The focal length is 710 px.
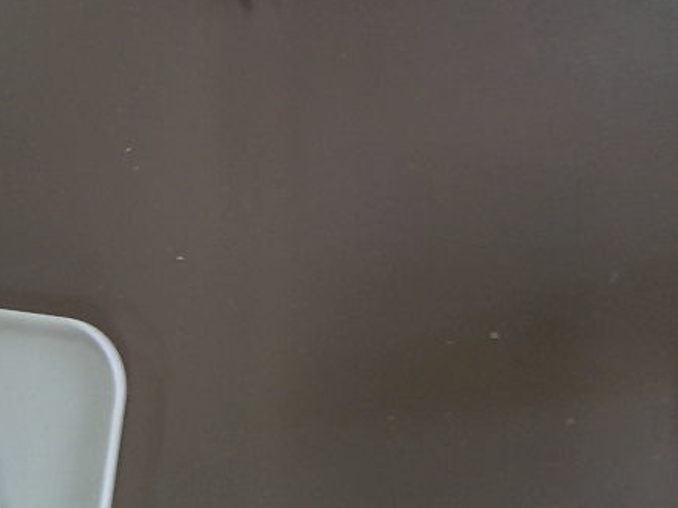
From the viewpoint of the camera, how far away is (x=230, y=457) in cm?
33.6

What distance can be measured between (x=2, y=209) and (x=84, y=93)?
0.07m

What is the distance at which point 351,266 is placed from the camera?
324 millimetres

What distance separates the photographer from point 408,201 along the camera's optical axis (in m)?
0.32

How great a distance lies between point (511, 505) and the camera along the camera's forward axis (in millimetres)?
305

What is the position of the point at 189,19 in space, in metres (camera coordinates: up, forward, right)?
(0.116, 0.347, -0.074)

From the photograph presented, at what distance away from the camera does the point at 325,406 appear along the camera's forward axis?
1.070ft

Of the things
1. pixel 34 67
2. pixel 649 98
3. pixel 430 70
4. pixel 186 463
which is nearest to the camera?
pixel 649 98

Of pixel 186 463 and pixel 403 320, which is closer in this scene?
pixel 403 320

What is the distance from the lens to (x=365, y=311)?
32.2cm

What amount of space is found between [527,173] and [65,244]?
0.23 meters

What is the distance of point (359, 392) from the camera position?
32.2cm

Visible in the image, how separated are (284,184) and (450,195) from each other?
0.253ft

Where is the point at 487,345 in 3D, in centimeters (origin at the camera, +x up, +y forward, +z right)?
(-3.9, 30.9, 6.4)

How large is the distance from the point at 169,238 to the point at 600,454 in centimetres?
21.5

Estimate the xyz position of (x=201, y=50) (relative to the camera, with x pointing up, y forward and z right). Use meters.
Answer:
(0.100, 0.345, -0.067)

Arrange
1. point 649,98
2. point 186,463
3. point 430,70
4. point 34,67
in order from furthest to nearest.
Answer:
point 34,67, point 186,463, point 430,70, point 649,98

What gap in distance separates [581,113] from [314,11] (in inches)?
5.16

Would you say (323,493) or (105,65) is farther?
(105,65)

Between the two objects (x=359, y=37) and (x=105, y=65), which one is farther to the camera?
(x=105, y=65)

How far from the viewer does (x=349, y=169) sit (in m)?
0.33

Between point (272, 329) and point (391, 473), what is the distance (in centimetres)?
8.2

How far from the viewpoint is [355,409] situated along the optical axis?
12.70 inches
